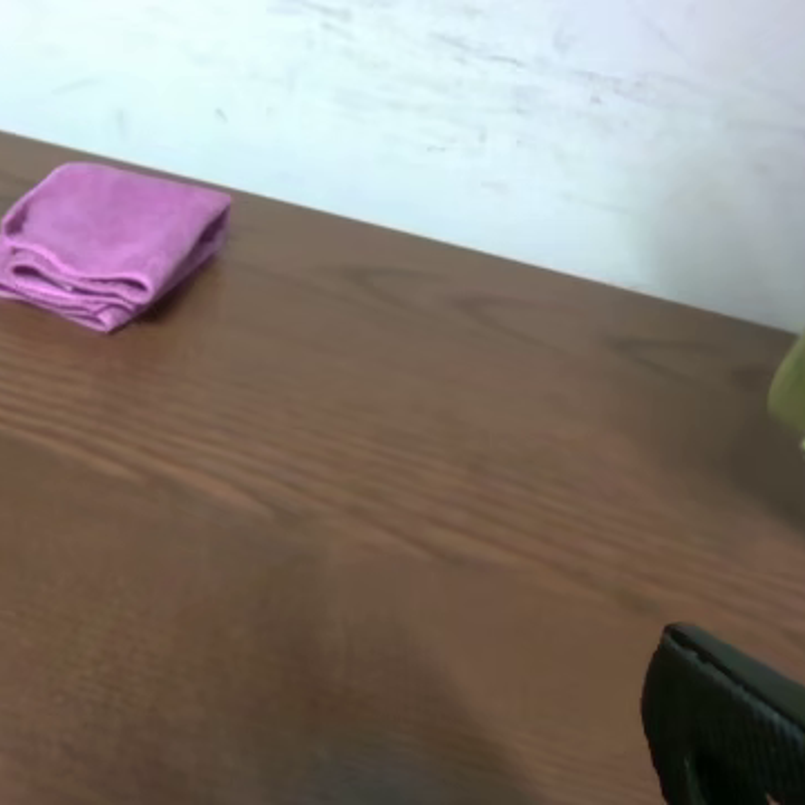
1. In this picture, the purple cloth at <110, 231> is left of the gripper or right? Format: JSON
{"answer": "left"}
2. Does the TCP fall short of the purple cloth at <110, 231> after 0.5 metres along its heading? Format: JSON
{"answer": false}
